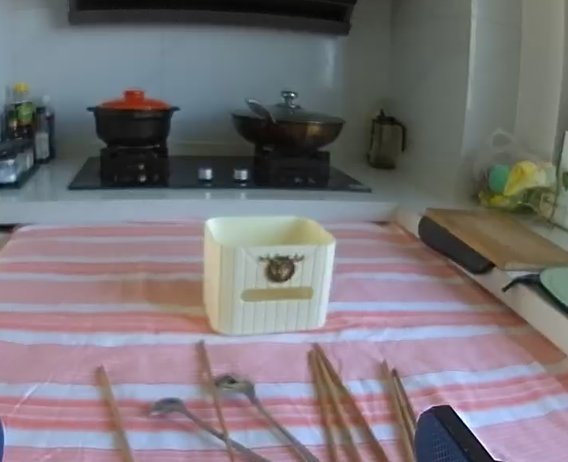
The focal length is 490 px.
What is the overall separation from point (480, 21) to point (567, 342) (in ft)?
3.023

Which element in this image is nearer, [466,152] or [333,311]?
[333,311]

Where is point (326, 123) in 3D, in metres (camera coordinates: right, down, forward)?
(0.117, -0.285, 1.282)

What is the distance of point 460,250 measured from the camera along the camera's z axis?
0.915m

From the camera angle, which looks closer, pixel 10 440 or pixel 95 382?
pixel 10 440

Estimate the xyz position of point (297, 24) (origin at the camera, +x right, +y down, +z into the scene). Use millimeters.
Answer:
(59, -658, 1477)

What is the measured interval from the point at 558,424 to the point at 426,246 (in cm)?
58.1

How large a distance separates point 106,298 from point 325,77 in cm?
119.8

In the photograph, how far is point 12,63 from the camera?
1326 mm

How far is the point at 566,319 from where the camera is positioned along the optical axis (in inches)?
24.88

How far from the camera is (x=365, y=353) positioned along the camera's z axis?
0.622 meters

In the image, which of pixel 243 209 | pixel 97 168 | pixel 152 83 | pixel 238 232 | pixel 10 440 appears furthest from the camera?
pixel 152 83

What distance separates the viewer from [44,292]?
0.687 meters

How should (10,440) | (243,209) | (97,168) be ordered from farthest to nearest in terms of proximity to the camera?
1. (97,168)
2. (243,209)
3. (10,440)

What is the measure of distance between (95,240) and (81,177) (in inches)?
13.76

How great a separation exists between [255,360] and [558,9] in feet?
3.881

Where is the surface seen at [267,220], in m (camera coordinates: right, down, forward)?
(-0.024, -0.016, 0.728)

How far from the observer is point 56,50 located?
1.371 meters

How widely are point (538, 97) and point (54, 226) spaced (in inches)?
49.91

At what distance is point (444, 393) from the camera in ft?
1.797

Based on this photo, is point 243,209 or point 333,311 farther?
point 243,209

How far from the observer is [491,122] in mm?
1279

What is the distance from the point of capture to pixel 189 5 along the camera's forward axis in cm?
135.7
